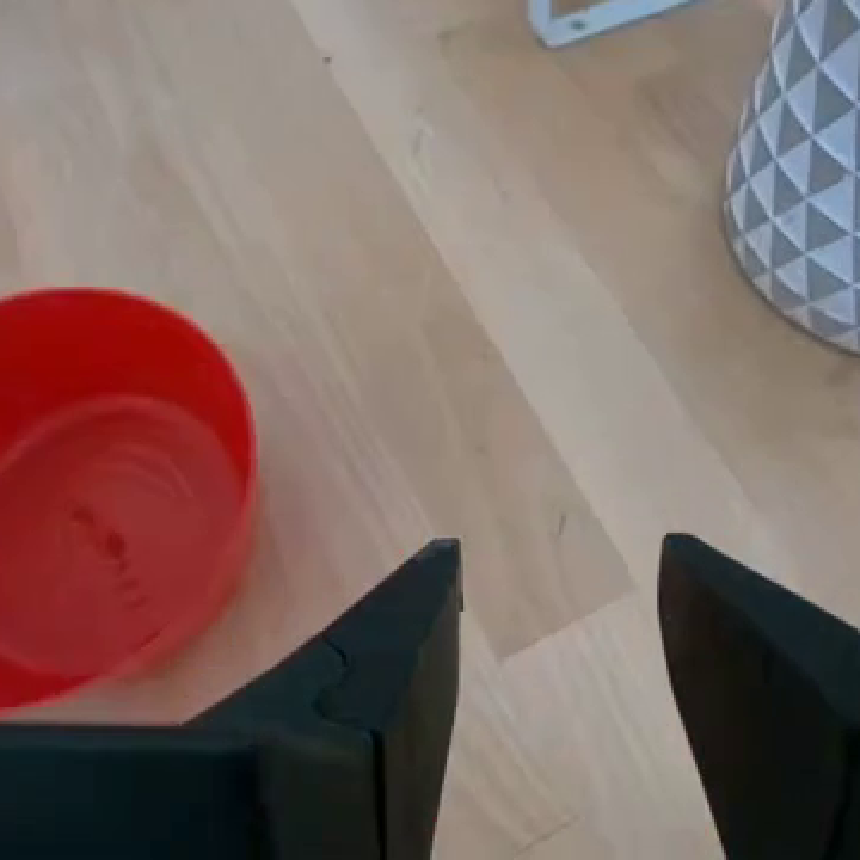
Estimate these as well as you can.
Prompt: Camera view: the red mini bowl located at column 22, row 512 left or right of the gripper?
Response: Left.

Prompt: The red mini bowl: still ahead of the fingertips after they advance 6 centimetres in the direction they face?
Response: Yes.

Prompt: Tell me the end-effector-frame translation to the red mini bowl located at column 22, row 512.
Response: 15.5 centimetres to the left / 5.3 centimetres down / 12.3 centimetres forward.

